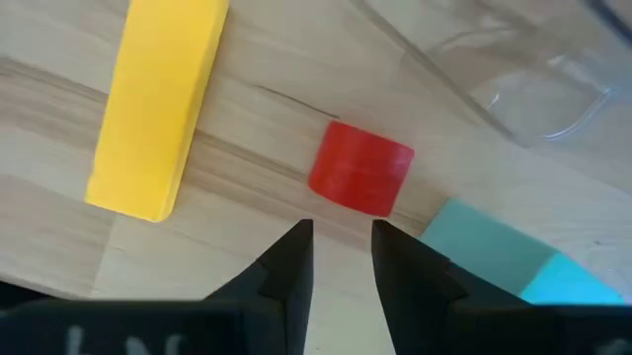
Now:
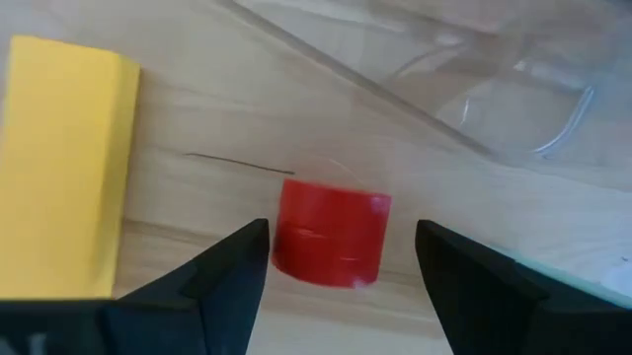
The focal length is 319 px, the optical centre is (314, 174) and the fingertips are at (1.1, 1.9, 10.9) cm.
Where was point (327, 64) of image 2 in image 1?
[383, 29]
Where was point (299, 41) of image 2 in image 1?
[366, 6]
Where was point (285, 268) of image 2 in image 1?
[322, 192]
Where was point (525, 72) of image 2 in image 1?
[557, 69]
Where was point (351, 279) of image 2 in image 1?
[372, 209]
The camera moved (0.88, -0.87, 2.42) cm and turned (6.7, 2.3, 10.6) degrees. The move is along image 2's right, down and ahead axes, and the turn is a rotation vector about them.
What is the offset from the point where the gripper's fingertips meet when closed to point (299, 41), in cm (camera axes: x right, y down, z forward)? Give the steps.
Same point in image 1: (366, 6)
Lens distortion: small
With the camera's turn undone = (366, 6) rotated by (-6.7, -2.3, -10.6) degrees = (324, 46)
Disparity in x = 324 - 299 = 25 px
Pixels from centre = 324 - 314 = 10 px
Depth = (focal length * move right - pixels from centre * move ahead) / disparity = (319 * 0.88 - 10 * 2.42) / 25 = (280.72 - 24.2) / 25 = 256.52 / 25 = 10.3 cm
Right of the camera = (x - centre x) * depth / focal length = (299 - 314) * 10.3 / 319 = -0.5 cm
Down from the camera = (y - centre y) * depth / focal length = (41 - 174) * 10.3 / 319 = -4.3 cm
From the fingertips = (right, down, depth) - fingertips = (-0.5, -4.3, 10.3) - (1.1, 1.9, 10.9) = (-1.6, -6.2, -0.6) cm
If I closed now, would that point be between the fingertips? no
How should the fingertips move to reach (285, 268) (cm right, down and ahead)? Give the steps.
Same point in image 1: (322, 192)
Lens distortion: small
With the camera's turn undone = (322, 192) rotated by (-6.7, -2.3, -10.6) degrees = (316, 229)
Disparity in y = 229 - 268 = -39 px
Pixels from centre = 229 - 174 = 55 px
Depth = (focal length * move down - pixels from centre * move ahead) / disparity = (319 * (-0.87) - 55 * 2.42) / (-39) = (-277.53 - 133.1) / (-39) = -410.63 / (-39) = 10.5 cm
Right of the camera = (x - centre x) * depth / focal length = (285 - 314) * 10.5 / 319 = -1.0 cm
Down from the camera = (y - centre y) * depth / focal length = (268 - 174) * 10.5 / 319 = 3.1 cm
From the fingertips = (right, down, depth) - fingertips = (-1.0, 3.1, 10.5) - (1.1, 1.9, 10.9) = (-2.1, 1.2, -0.4) cm
If I closed now, would that point be between the fingertips? maybe
